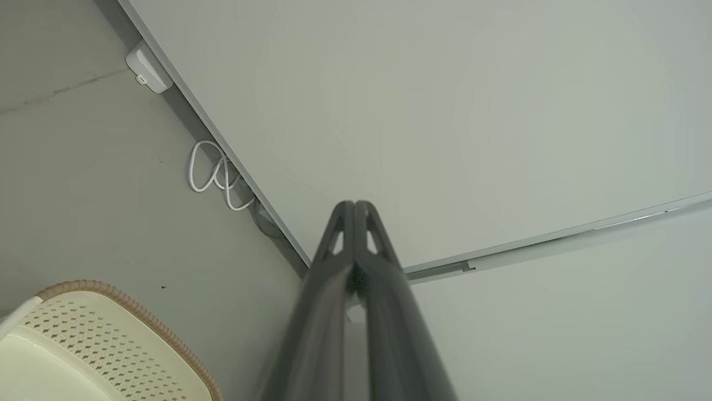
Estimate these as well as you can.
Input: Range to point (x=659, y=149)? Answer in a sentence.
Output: Measured from the camera, point (x=659, y=149) is 659mm away.
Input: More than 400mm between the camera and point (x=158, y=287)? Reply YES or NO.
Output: YES
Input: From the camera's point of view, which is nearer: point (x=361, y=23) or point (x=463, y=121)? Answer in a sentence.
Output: Between point (x=361, y=23) and point (x=463, y=121), the one more in the foreground is point (x=361, y=23).
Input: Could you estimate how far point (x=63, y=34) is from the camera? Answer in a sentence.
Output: The camera is separated from point (x=63, y=34) by 541mm.
